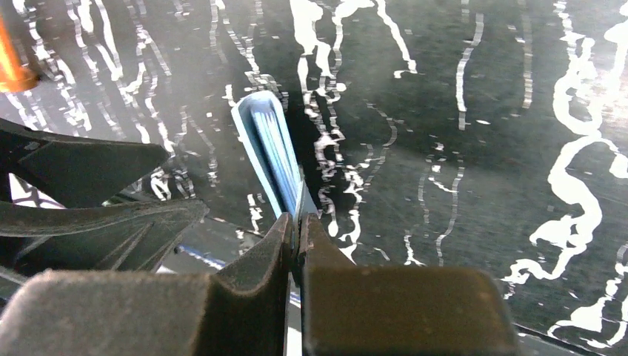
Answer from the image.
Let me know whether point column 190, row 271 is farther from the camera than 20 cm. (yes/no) Yes.
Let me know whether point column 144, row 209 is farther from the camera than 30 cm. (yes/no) No.
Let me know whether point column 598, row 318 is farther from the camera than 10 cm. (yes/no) Yes.
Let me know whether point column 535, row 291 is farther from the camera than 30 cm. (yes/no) No.
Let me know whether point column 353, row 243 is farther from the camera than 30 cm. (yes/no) No.
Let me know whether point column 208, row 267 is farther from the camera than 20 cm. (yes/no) Yes.
